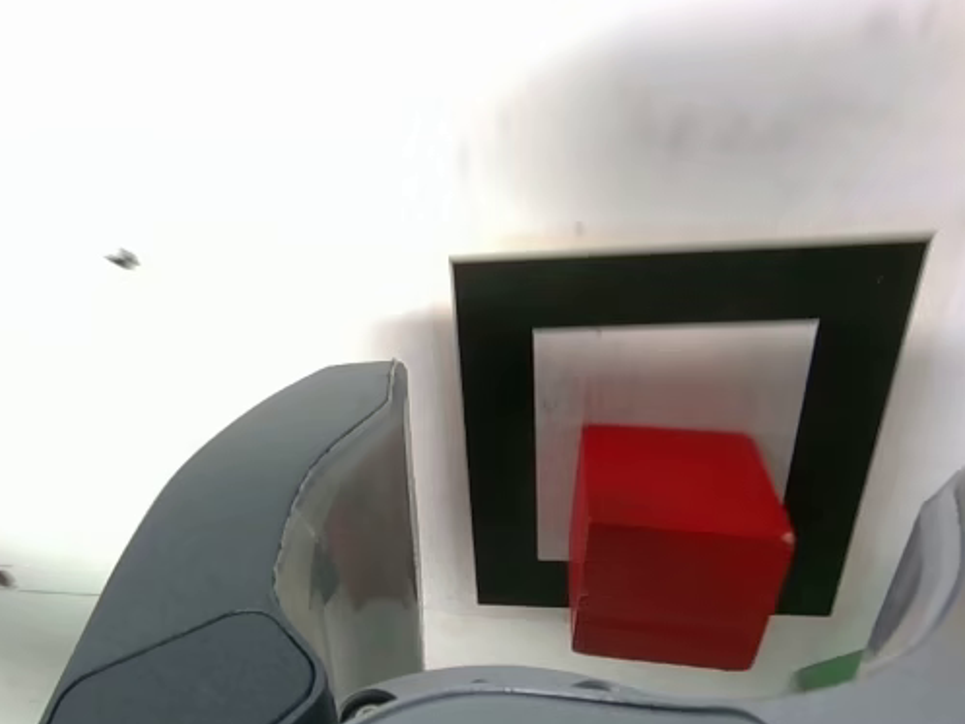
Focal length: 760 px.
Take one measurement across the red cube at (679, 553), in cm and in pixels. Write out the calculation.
Real span ≈ 5.4 cm
Edges: (669, 662), (692, 430)
Span in pixels = √((692 − 669)² + (662 − 430)²) = 233 px
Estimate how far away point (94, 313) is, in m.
0.20
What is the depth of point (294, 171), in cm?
16.7
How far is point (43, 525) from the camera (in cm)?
24.1
